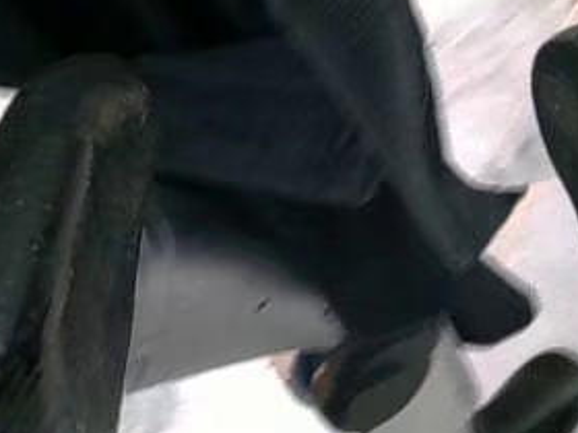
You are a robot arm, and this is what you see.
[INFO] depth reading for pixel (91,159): 7.2 cm
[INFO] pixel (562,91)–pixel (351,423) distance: 34.8 cm
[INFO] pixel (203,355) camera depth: 28.6 cm
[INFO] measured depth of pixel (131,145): 8.2 cm
